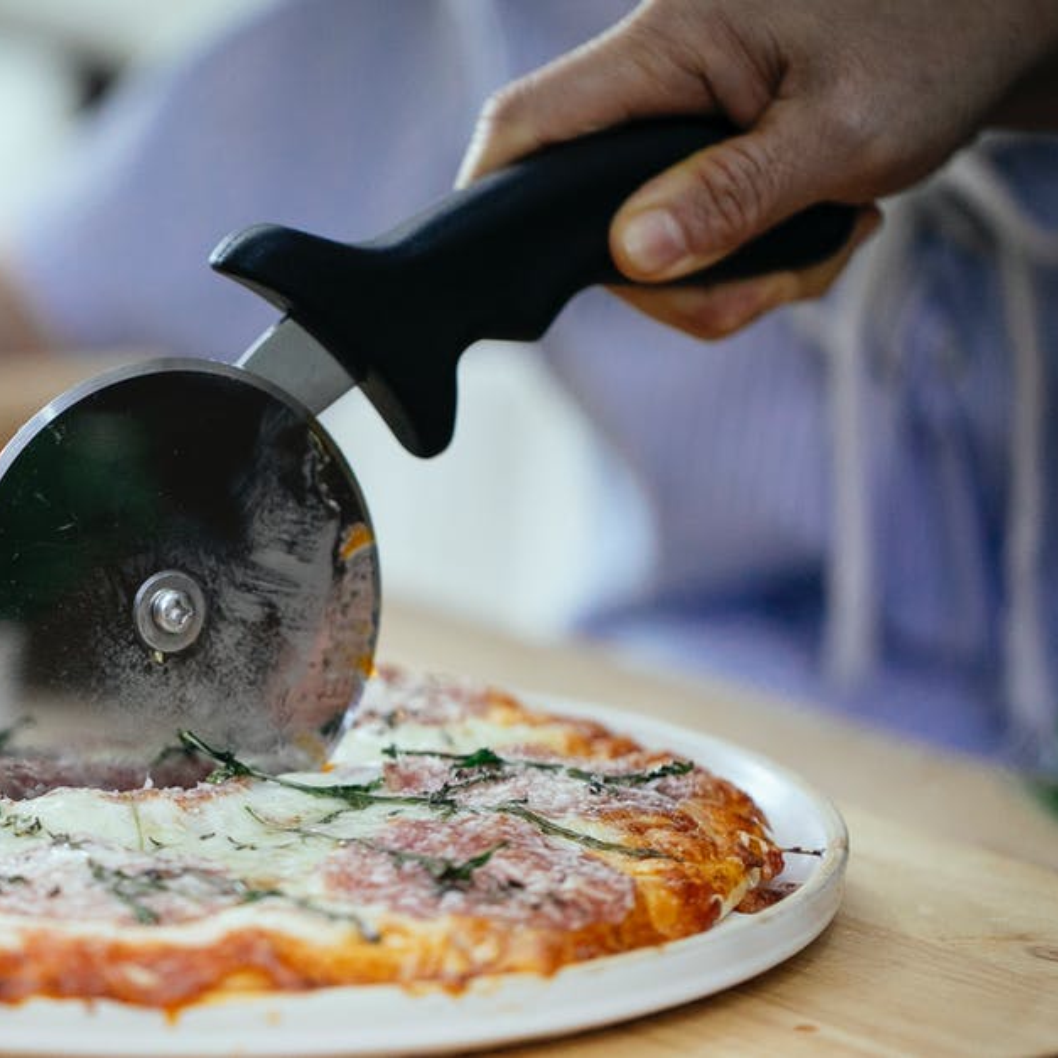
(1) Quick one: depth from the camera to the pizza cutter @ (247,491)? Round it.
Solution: 66 centimeters.
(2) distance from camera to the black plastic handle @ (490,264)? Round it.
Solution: 68 centimeters.
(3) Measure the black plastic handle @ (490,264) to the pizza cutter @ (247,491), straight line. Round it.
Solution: 8 centimeters.
